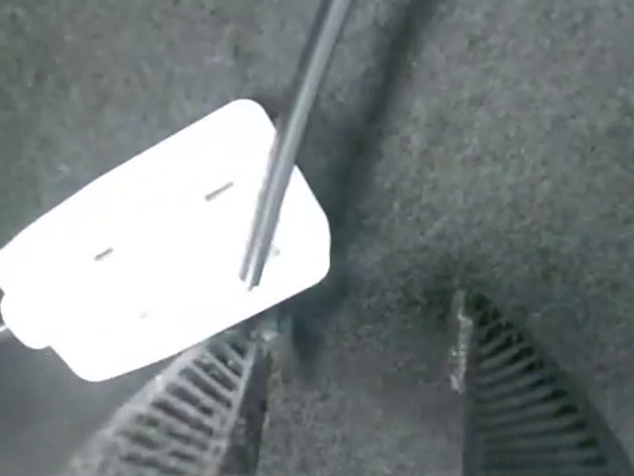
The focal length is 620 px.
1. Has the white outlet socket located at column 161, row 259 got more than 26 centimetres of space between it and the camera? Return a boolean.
false
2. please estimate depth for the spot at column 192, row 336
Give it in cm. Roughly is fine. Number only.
11
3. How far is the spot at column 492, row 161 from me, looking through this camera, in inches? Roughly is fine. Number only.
4
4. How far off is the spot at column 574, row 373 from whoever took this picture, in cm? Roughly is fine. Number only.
12
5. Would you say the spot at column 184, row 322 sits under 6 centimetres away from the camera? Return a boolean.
false
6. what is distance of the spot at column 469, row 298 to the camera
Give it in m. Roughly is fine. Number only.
0.11
